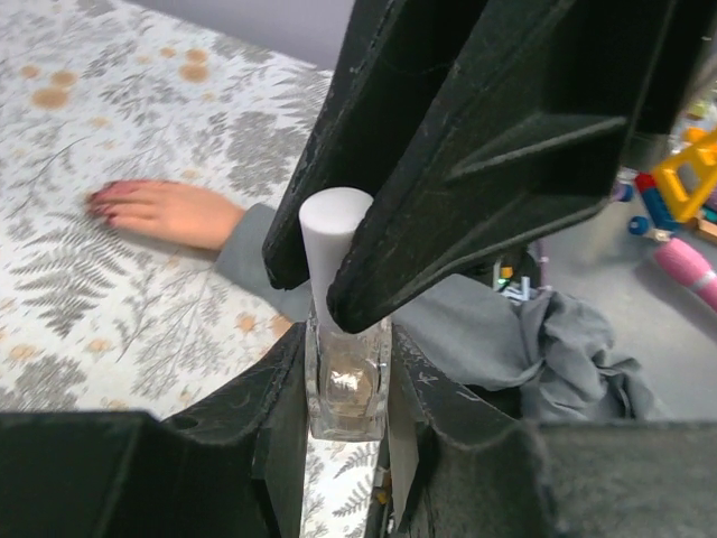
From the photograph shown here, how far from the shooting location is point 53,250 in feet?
1.519

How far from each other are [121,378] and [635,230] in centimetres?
67.9

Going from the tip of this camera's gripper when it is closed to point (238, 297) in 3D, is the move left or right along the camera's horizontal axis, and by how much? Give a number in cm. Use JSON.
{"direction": "left", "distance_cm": 11.8}

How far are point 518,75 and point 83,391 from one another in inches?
16.84

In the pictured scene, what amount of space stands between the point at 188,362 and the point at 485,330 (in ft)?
0.926

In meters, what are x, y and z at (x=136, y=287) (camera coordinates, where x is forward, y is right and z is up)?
(0.464, -0.216, -0.018)

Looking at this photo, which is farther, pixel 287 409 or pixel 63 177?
pixel 63 177

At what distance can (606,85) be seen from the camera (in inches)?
4.12

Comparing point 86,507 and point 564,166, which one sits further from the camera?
point 564,166

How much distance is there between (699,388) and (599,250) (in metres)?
0.205

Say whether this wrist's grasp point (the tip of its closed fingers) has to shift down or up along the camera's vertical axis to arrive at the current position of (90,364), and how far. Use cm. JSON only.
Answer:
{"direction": "down", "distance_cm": 6.3}

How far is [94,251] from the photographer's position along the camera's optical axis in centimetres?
47.4

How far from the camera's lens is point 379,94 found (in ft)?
0.336

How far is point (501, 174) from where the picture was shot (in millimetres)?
107

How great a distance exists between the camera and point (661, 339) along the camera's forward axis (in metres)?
0.596

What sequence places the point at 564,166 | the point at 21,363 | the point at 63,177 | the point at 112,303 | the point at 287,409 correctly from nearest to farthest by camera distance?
the point at 287,409
the point at 564,166
the point at 21,363
the point at 112,303
the point at 63,177

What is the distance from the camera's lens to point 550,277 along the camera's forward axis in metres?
0.608

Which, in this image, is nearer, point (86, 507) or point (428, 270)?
point (86, 507)

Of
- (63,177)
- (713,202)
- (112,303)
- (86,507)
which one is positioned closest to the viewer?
(86,507)

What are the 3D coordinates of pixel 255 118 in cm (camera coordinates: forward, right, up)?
(64.0, -13.6, 20.0)

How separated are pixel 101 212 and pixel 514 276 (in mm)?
469

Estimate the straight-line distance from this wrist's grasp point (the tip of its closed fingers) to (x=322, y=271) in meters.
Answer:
0.054

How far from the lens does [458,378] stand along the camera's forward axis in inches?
17.80

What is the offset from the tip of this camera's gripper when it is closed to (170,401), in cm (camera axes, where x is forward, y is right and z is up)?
(26.3, -15.9, -9.4)

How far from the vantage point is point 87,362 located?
0.413 meters

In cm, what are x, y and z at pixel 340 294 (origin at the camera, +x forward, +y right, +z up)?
(9.4, -0.4, -0.5)

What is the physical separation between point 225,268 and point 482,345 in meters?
0.264
